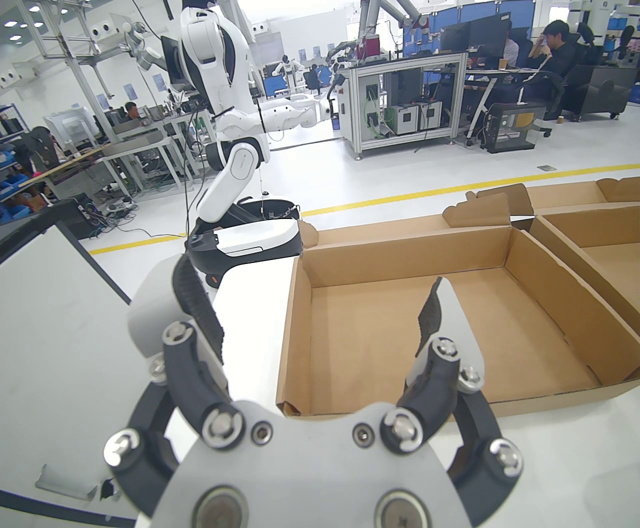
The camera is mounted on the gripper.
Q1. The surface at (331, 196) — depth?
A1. Depth: 7.4 ft.

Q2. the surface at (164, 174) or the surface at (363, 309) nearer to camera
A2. The surface at (363, 309) is closer.

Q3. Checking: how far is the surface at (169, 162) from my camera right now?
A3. Maybe 10.0 ft.

